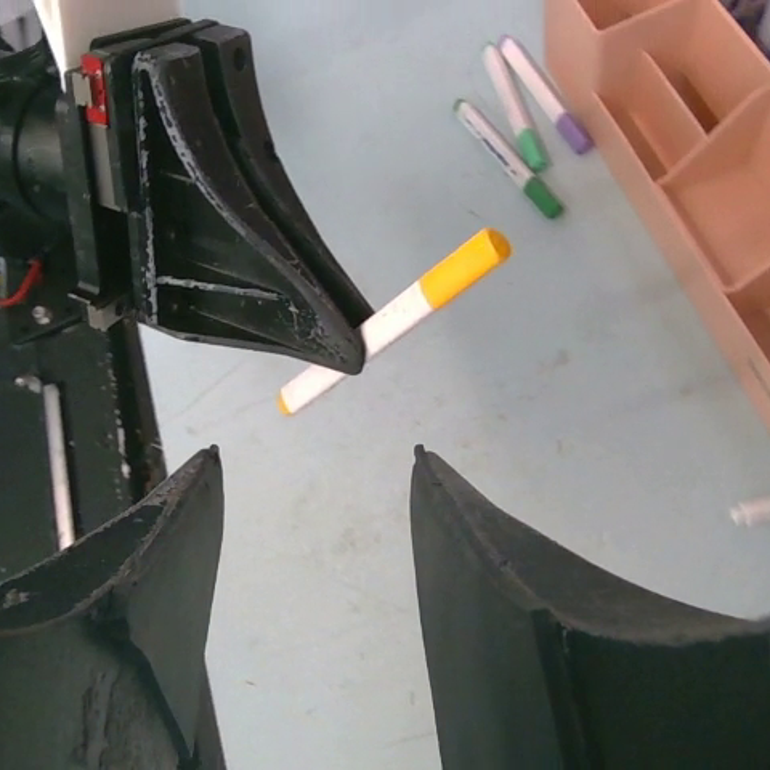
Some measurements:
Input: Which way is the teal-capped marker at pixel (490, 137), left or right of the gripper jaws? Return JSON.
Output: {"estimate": "right"}
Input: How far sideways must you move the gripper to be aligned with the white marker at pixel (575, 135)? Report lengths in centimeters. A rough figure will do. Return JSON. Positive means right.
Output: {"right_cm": 17}
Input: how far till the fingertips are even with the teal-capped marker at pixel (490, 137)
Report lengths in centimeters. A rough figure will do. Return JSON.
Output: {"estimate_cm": 36}
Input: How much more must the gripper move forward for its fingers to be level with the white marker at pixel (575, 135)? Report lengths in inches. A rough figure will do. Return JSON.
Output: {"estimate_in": 14}
